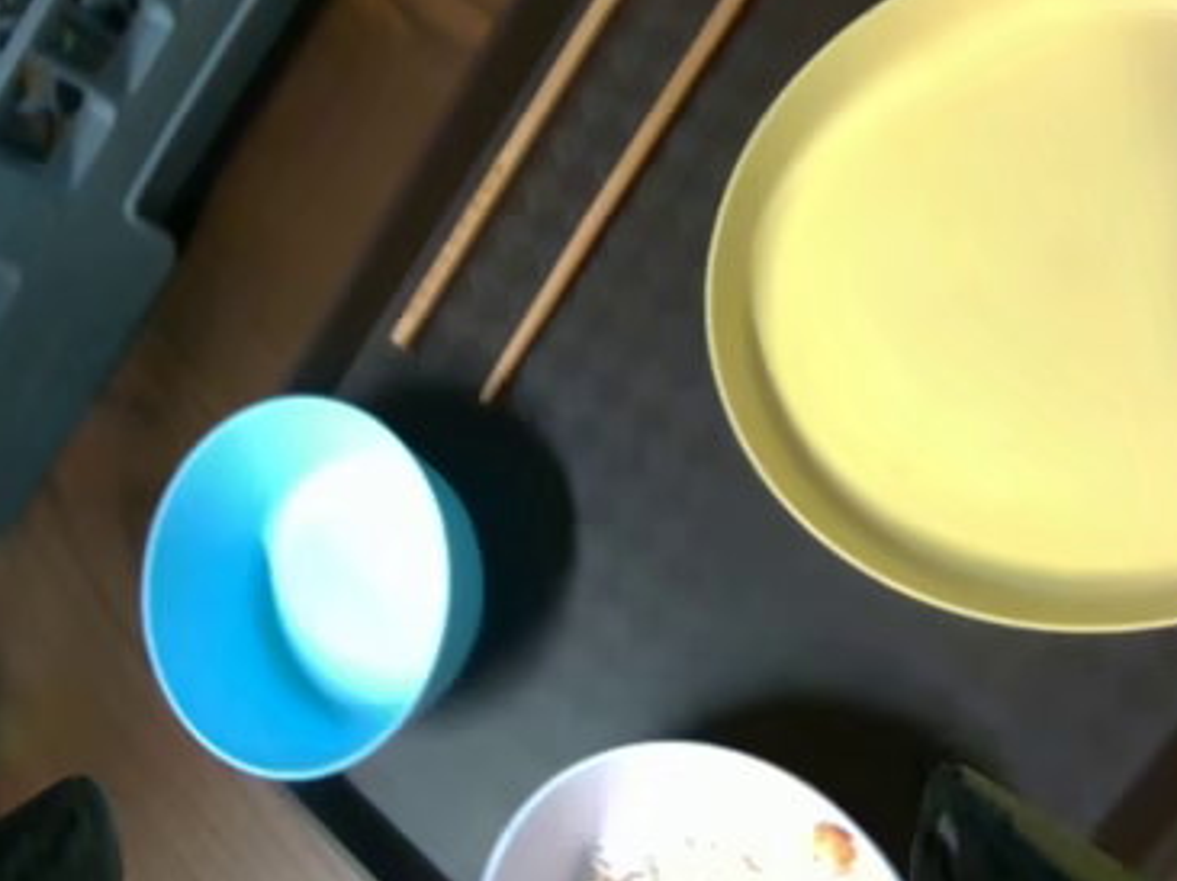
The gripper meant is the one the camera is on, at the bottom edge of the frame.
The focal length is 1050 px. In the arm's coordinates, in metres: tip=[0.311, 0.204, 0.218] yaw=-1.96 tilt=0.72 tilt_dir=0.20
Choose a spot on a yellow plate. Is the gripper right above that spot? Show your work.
Yellow plate: pixel (1123, 278)
Where the gripper would land: (848, 718)
Offset right in the picture ≈ 0.076 m
Offset up in the picture ≈ 0.118 m
Picture right, in the arm's axes = (cos(yaw), sin(yaw)) = (cos(-1.96), sin(-1.96)) = (-0.379, -0.925)
Picture up, in the arm's axes = (-sin(yaw), cos(yaw)) = (0.925, -0.379)
Move = offset right × picture right + offset up × picture up = 0.076 × (-0.379, -0.925) + 0.118 × (0.925, -0.379) = (0.080, -0.115) m
New position = tip + move = (0.311, 0.204) + (0.080, -0.115) = (0.391, 0.089) m
Distance to move = √(0.080² + (-0.115)²) = 0.140 m
Lined up (within 0.02 m)? 0.140 ≥ 0.02, so no
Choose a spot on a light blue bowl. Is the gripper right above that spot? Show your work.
Light blue bowl: pixel (316, 567)
Where the gripper would land: (848, 718)
Offset right in the picture ≈ -0.181 m
Offset up in the picture ≈ 0.047 m
Picture right, in the arm's axes = (cos(yaw), sin(yaw)) = (cos(-1.96), sin(-1.96)) = (-0.379, -0.925)
Picture up, in the arm's axes = (-sin(yaw), cos(yaw)) = (0.925, -0.379)
Move = offset right × picture right + offset up × picture up = -0.181 × (-0.379, -0.925) + 0.047 × (0.925, -0.379) = (0.112, 0.150) m
New position = tip + move = (0.311, 0.204) + (0.112, 0.150) = (0.423, 0.354) m
Distance to move = √(0.112² + 0.150²) = 0.187 m
Lined up (within 0.02 m)? 0.187 ≥ 0.02, so no
